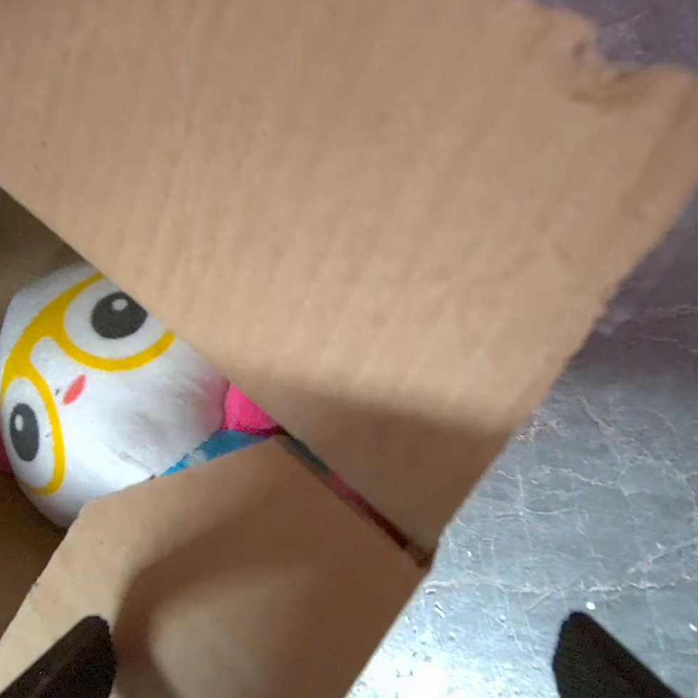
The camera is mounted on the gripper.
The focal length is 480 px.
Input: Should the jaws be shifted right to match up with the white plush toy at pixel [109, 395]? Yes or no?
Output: No
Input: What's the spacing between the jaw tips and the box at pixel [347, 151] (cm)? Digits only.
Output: 8.4
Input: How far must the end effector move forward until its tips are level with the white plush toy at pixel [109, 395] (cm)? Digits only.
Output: 10.2
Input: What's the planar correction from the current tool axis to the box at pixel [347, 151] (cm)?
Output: right 0.4, then up 8.2
